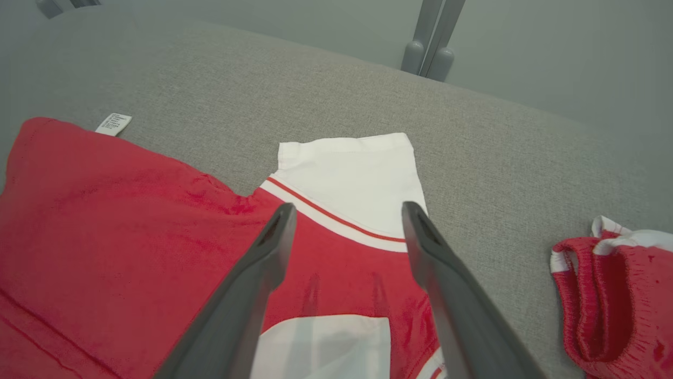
What's the z-distance of the shoulder at pixel <102, 211> from the camera? No need to be exact.

Roughly 23 centimetres

Which is nearest the camera out of the grey metal post at pixel <437, 40> and the table at pixel <497, 211>?

The table

Which of these is closer to the viewer: pixel <259, 274> or pixel <605, 46>?

Pixel <259, 274>

Which is farther away in this picture, pixel <43, 282> or pixel <624, 142>?

Pixel <624, 142>

what depth is pixel <229, 53> at
No need to be exact.

Roughly 35 centimetres

How much is the distance from the grey metal post at pixel <437, 40> to pixel <229, 53>? No need to be exact.

Roughly 43 centimetres

How far is the table at pixel <497, 211> located from the shoulder at pixel <102, 211>? No need to be exact.

Roughly 36 centimetres

From this vantage point, how far off is pixel <373, 242>? No need to be exact.

Roughly 22 centimetres

